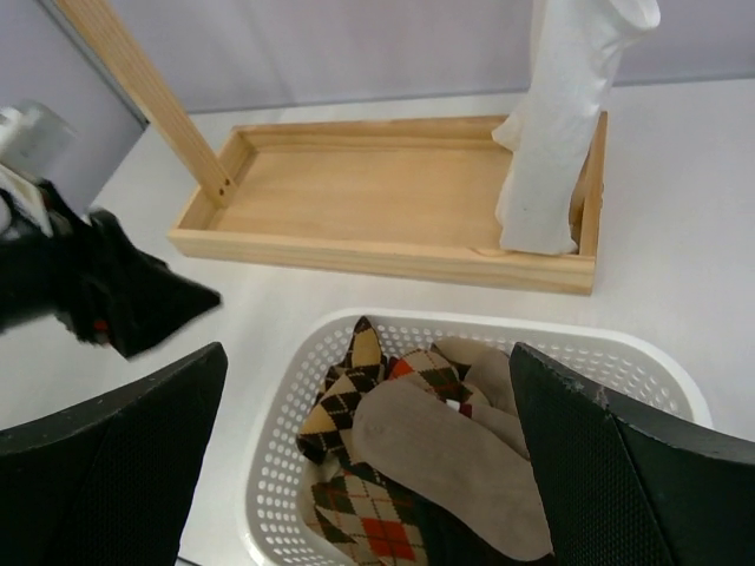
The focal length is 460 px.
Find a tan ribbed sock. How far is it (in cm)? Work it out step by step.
Pixel: (444, 456)
Opposite edges: (437, 502), (486, 430)
Span in the image = sqrt((486 - 437)**2 + (502 - 430)**2) = 87 px
Actual span ~ 6.9 cm
Depth = focal length * actual span / span in the image = 460 * 6.9 / 87 = 36.5 cm
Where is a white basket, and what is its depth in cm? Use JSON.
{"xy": [611, 359], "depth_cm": 38.4}
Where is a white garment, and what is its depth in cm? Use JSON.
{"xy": [585, 35], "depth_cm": 26.2}
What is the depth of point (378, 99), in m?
0.821
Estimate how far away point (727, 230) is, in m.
0.492
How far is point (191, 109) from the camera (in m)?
0.977
